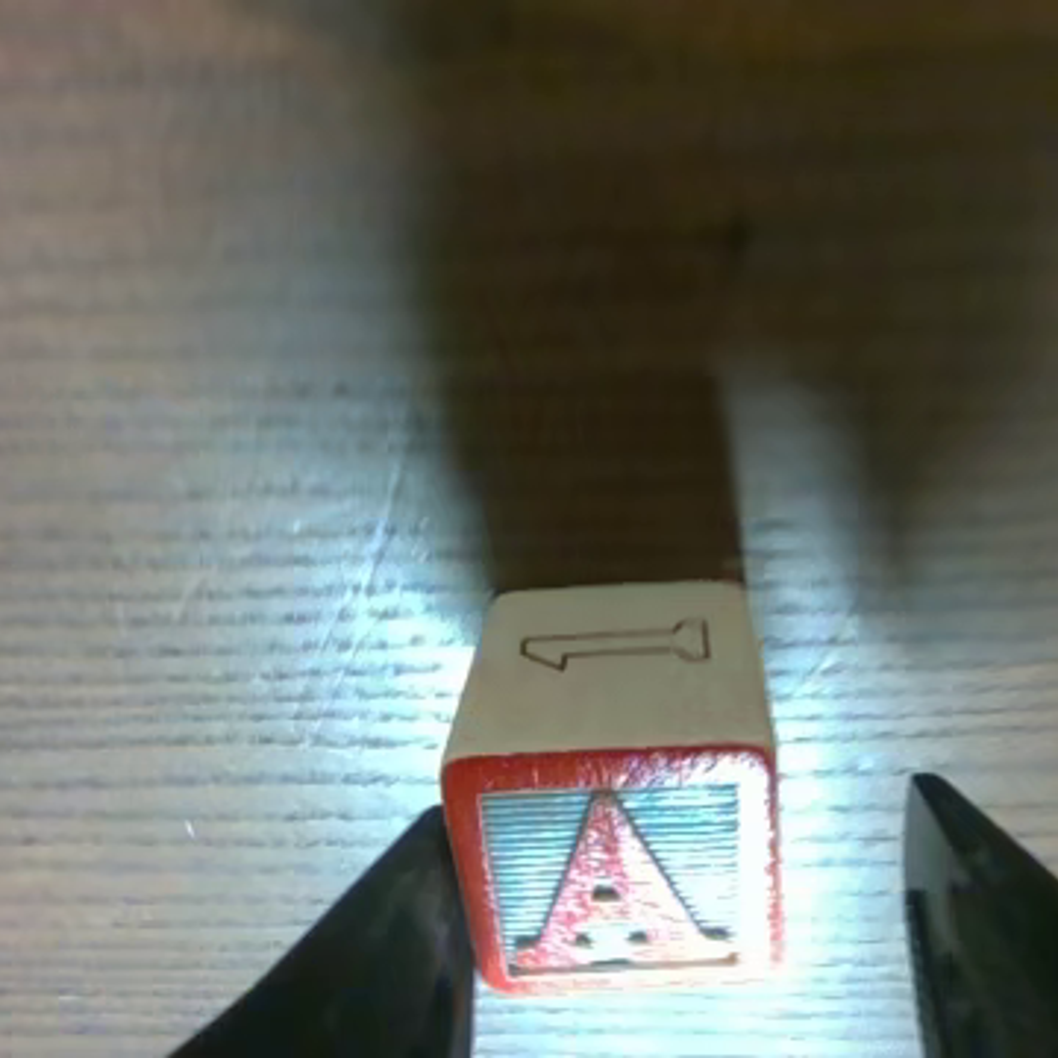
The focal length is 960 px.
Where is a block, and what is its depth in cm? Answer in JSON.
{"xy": [606, 762], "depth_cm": 8.3}
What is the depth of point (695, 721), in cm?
8.6
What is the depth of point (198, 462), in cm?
10.2
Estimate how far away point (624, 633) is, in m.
0.100
